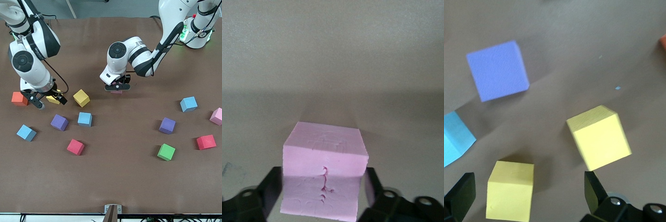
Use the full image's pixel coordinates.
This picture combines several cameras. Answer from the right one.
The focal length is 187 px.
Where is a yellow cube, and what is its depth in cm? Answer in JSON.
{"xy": [510, 188], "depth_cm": 25.3}
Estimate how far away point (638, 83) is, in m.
0.289
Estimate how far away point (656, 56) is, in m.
0.281
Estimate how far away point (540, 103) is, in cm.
29.2
